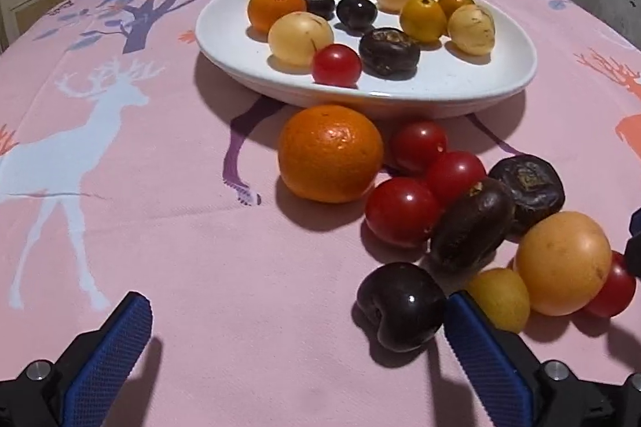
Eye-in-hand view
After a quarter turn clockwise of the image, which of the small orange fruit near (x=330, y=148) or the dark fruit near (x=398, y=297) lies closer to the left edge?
the dark fruit
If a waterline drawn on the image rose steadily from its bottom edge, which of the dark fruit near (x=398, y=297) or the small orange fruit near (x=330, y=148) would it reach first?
the dark fruit
